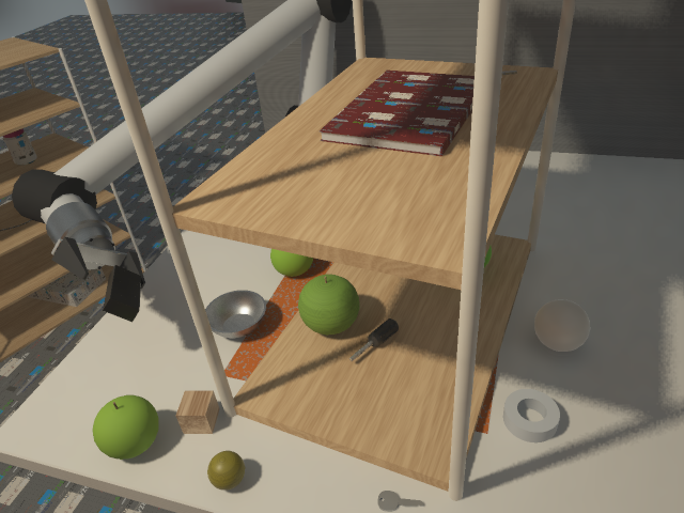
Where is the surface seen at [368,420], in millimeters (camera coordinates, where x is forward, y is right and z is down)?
(627, 30, 190)

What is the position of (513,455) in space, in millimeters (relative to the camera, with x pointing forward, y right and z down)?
(593, 188, 218)

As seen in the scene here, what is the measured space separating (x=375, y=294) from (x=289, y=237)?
1.228 ft

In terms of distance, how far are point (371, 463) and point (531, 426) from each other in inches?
7.14

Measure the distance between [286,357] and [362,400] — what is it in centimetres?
12.4

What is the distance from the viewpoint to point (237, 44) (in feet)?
3.052

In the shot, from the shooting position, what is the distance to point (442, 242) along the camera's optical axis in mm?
424

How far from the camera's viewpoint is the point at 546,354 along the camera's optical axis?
0.704 m

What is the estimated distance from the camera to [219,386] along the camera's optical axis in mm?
631

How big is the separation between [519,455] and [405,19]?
0.838m

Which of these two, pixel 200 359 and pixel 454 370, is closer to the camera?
pixel 454 370

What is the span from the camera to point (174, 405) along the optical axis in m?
0.687

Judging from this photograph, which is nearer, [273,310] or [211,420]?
[211,420]

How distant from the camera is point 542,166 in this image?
2.583 feet

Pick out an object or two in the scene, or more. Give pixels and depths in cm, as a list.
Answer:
- key [395,501]: 56.0 cm
- ball [226,470]: 56.8 cm
- bowl [236,313]: 81.0 cm
- book [405,113]: 60.2 cm

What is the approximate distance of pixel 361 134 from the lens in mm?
569

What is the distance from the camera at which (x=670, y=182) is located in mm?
1009

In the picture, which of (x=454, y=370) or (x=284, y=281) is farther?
(x=284, y=281)
